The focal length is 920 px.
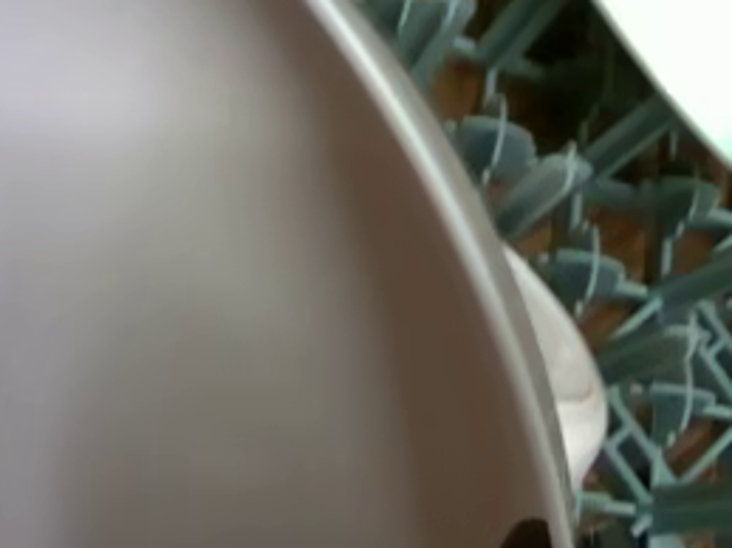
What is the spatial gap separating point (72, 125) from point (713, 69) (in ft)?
0.577

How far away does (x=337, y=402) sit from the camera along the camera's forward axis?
4.74 inches

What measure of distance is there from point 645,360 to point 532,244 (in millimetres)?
56

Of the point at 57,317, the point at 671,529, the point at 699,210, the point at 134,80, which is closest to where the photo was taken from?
the point at 134,80

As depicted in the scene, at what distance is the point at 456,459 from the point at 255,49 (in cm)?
5.2

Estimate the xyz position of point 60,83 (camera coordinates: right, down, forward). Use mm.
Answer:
(-36, -23, 120)

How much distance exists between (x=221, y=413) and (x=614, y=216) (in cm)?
23.0

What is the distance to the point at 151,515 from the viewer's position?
14.2cm

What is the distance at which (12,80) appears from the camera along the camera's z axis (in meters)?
0.123

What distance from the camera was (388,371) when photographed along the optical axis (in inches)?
4.47

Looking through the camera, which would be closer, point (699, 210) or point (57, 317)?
point (57, 317)

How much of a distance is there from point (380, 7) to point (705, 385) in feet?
0.561

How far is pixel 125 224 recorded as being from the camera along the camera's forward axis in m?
0.126

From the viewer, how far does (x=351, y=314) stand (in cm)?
11.4

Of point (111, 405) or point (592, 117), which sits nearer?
point (111, 405)

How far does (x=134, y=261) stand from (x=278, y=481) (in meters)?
0.035

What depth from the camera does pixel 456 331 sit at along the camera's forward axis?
4.08 inches

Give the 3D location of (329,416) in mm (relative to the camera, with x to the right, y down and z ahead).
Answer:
(-4, 18, 122)

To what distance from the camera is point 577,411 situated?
0.635 feet

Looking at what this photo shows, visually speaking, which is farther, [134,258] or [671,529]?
[671,529]

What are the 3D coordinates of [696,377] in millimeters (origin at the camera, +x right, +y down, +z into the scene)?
(117, 37, 314)

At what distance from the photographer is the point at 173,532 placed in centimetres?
14.1

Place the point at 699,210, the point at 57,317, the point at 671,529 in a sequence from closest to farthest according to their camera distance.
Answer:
the point at 57,317 < the point at 671,529 < the point at 699,210
